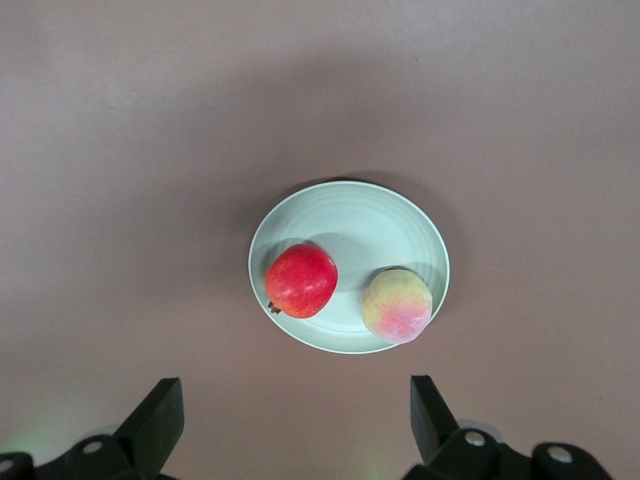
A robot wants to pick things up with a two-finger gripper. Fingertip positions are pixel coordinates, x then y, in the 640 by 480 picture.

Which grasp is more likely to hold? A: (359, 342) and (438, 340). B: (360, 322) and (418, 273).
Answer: B

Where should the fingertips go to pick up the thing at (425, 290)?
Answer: [[355, 306], [438, 304]]

